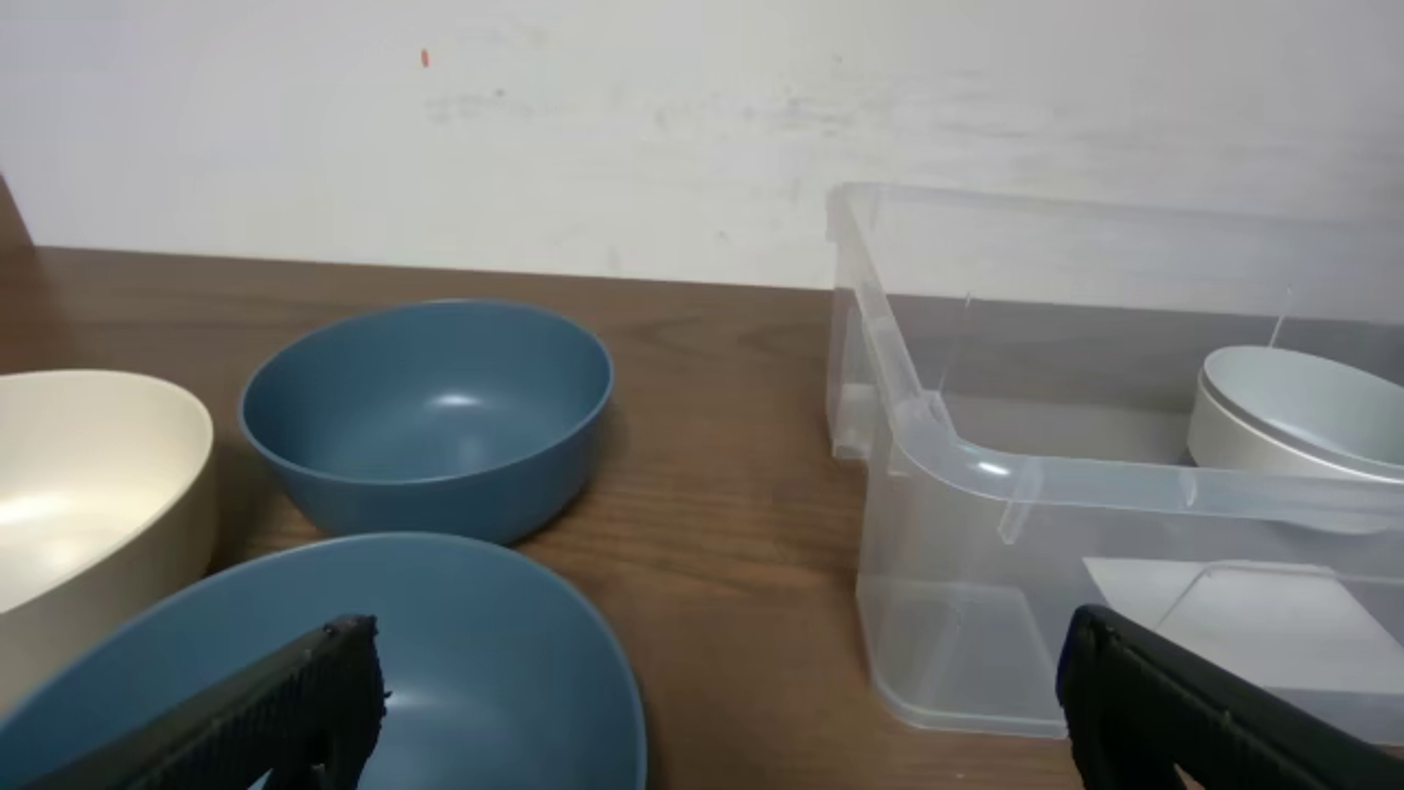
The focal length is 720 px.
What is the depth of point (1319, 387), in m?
0.39
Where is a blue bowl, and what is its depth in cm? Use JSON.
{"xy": [422, 413], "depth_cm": 40.1}
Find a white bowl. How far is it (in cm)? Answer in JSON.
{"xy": [104, 431], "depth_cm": 33.3}
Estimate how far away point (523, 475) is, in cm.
29.9
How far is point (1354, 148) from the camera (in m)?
0.54
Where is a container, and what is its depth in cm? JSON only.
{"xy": [1036, 314], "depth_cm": 44.1}
